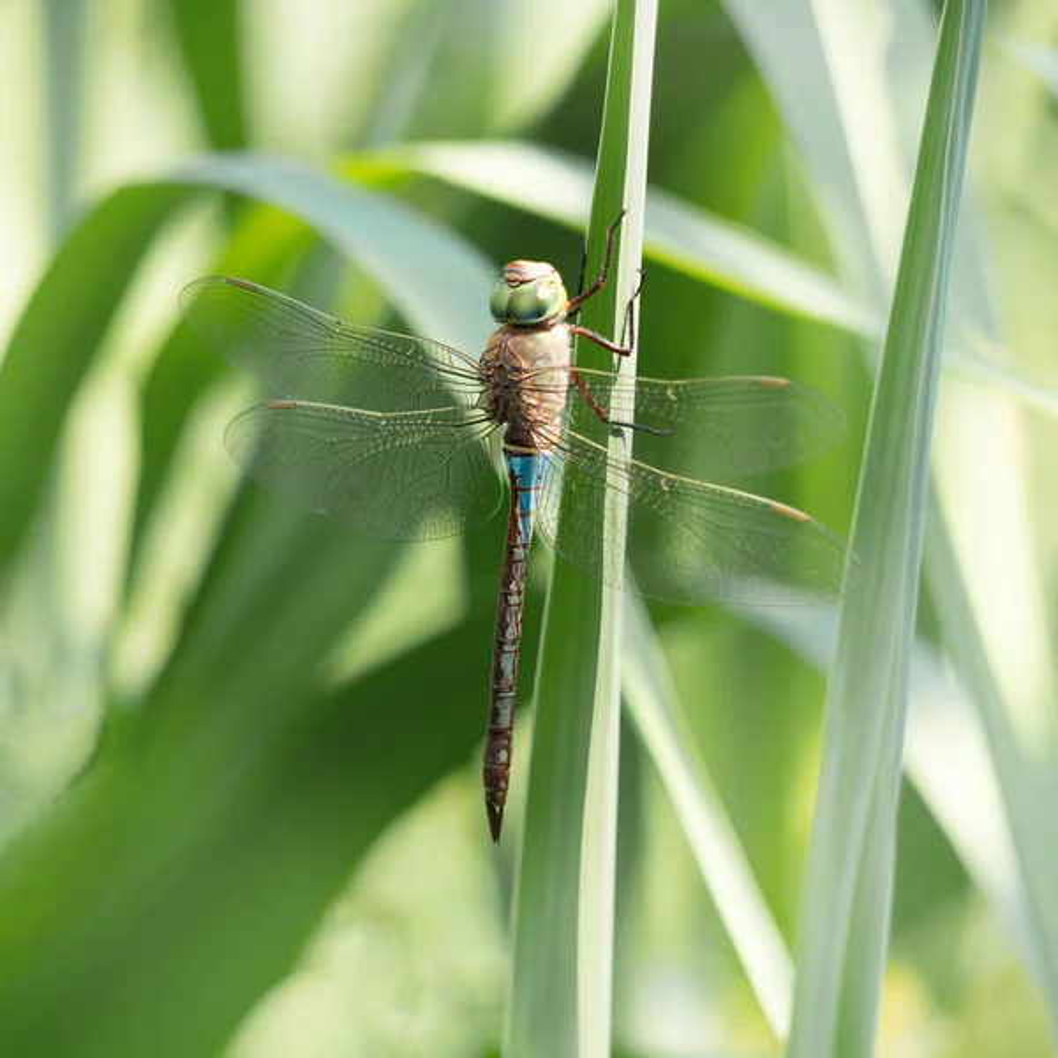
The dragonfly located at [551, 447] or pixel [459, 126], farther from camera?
pixel [459, 126]
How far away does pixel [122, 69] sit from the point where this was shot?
~0.261 m
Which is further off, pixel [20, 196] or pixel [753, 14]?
pixel [20, 196]
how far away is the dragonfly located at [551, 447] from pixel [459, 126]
~0.083 m
